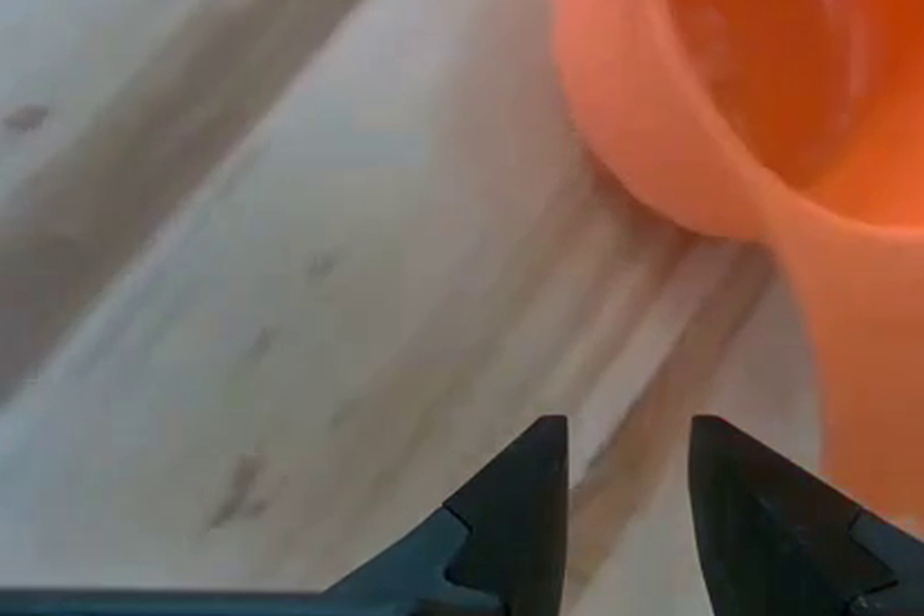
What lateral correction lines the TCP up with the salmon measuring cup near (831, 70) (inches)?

right: 1.8 inches

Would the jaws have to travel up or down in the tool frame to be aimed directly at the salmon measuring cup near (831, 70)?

up

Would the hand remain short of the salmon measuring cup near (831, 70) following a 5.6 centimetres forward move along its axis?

yes

